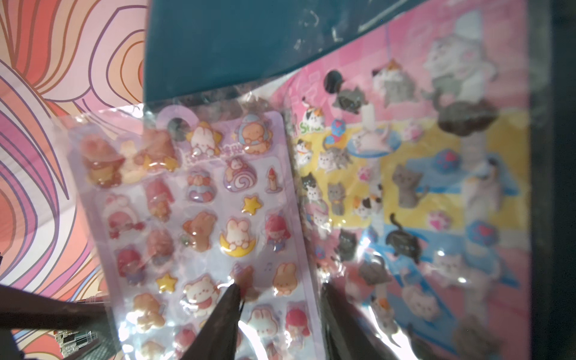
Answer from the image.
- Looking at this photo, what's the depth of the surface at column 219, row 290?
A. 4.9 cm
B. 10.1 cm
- B. 10.1 cm
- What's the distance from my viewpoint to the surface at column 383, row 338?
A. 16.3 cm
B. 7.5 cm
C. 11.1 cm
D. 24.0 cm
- B. 7.5 cm
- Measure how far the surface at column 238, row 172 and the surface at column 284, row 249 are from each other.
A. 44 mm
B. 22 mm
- A. 44 mm
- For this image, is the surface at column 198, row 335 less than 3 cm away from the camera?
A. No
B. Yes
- A. No
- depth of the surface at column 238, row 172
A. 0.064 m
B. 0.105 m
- B. 0.105 m
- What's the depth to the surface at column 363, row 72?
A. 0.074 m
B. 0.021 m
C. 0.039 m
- A. 0.074 m
